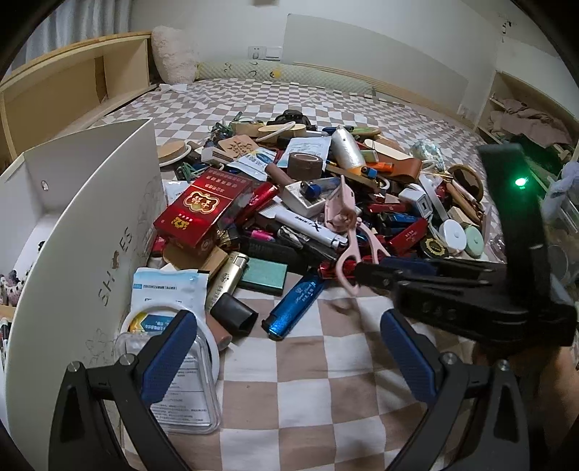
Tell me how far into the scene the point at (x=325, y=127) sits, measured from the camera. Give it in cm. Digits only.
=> 48.7
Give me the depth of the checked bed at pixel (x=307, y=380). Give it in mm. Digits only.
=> 146
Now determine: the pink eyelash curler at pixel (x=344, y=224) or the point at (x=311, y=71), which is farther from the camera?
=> point at (x=311, y=71)
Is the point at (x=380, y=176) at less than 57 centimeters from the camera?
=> Yes
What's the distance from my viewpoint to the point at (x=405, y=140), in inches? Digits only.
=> 21.2
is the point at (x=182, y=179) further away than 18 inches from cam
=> No
